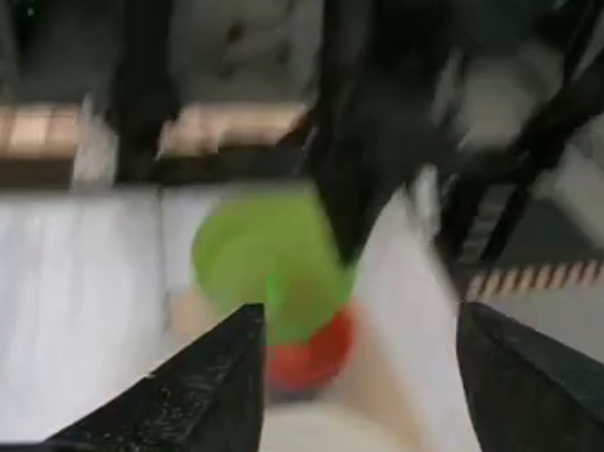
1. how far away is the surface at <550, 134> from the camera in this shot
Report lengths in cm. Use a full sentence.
Measured from the camera, the surface at <550, 134> is 88.9 centimetres away.
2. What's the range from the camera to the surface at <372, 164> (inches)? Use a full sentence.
The distance from the camera to the surface at <372, 164> is 13.5 inches.
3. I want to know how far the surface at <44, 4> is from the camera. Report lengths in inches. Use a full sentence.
The estimated depth of the surface at <44, 4> from the camera is 94.4 inches.
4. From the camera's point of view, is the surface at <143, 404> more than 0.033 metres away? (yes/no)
yes
